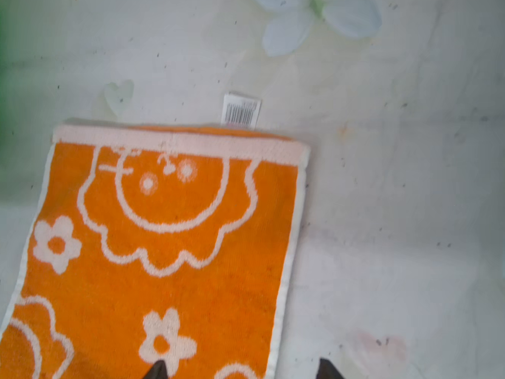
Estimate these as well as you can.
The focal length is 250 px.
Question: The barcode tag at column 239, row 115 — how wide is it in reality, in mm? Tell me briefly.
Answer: The barcode tag at column 239, row 115 has a width of 31mm.

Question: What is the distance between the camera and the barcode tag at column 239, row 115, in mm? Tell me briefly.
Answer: The depth of the barcode tag at column 239, row 115 is 211mm.

